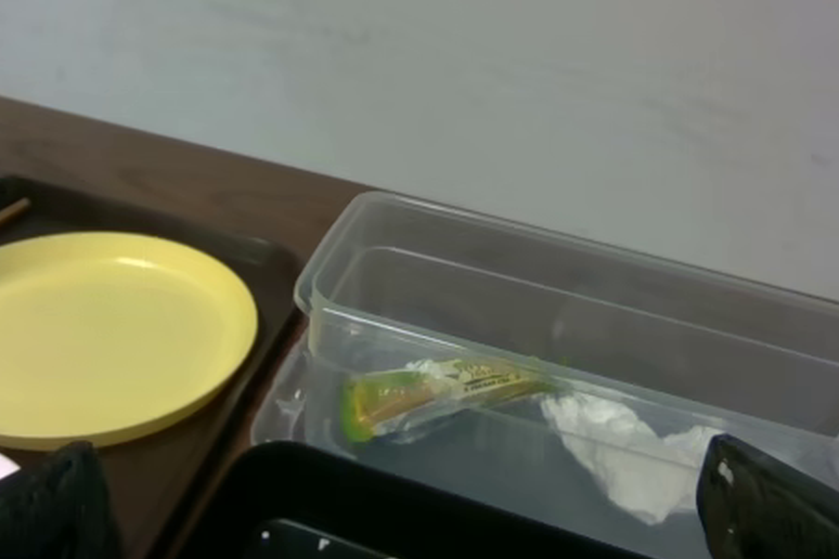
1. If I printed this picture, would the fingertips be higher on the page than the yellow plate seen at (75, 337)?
no
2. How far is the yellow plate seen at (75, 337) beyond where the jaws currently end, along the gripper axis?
around 22.6 cm
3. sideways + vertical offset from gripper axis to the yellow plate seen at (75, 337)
left 18.3 cm and down 10.6 cm
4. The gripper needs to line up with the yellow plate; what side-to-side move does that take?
left 18.3 cm
